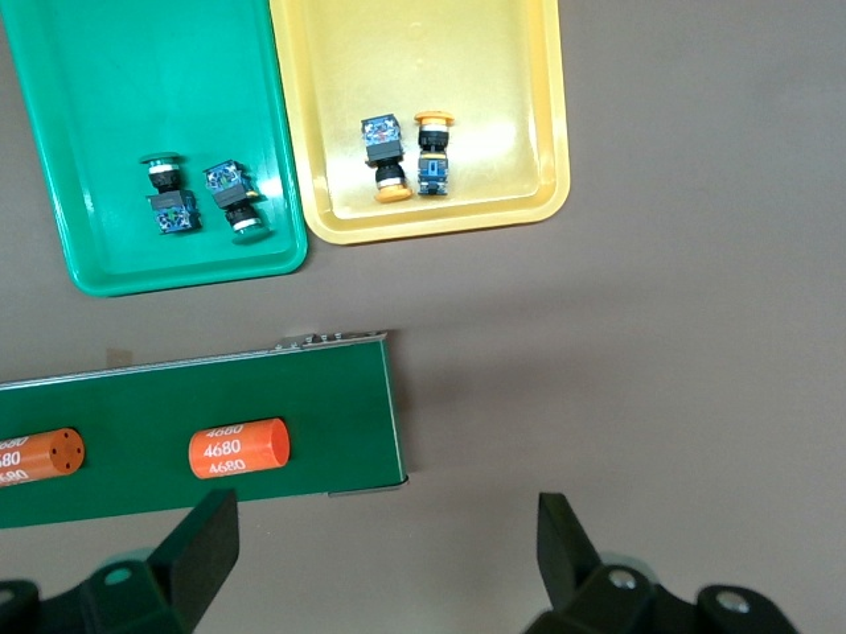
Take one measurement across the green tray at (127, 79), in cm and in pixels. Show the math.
True span ≈ 24.9 cm
Edges: (39, 153), (285, 113)
Span in the image = √((285 − 39)² + (153 − 113)²) = 249 px
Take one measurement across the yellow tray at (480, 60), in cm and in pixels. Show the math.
True span ≈ 26.3 cm
Edges: (290, 123), (563, 103)
Span in the image = √((563 − 290)² + (123 − 103)²) = 274 px
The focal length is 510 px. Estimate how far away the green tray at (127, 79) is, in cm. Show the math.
Distance from the camera = focal length × true span ÷ span in the image = 510 × 24.9 ÷ 249 = 51.0 cm
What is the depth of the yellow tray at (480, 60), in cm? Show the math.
Distance from the camera = focal length × true span ÷ span in the image = 510 × 26.3 ÷ 274 = 49.0 cm
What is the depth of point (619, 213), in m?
0.529
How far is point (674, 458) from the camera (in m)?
0.577
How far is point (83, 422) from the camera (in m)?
0.508
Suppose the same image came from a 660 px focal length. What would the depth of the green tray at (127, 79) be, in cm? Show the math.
Distance from the camera = focal length × true span ÷ span in the image = 660 × 24.9 ÷ 249 = 66.0 cm
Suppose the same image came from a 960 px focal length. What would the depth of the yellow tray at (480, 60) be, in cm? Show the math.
Distance from the camera = focal length × true span ÷ span in the image = 960 × 26.3 ÷ 274 = 92.1 cm
